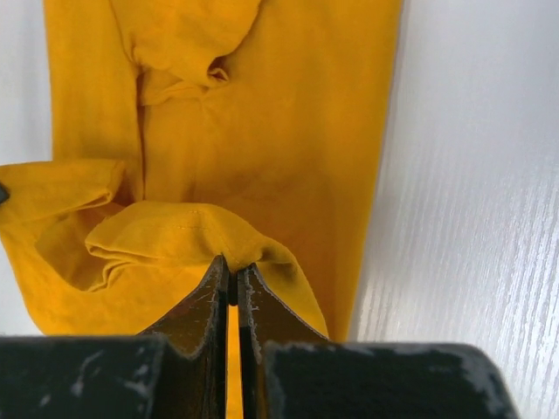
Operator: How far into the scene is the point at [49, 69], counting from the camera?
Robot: 254mm.
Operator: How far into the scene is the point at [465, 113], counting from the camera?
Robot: 167mm.
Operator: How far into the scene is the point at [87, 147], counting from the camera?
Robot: 249mm.
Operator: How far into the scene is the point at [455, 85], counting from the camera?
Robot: 168mm.
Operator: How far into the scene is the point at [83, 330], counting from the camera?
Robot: 246mm.
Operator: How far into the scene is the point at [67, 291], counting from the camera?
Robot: 232mm.
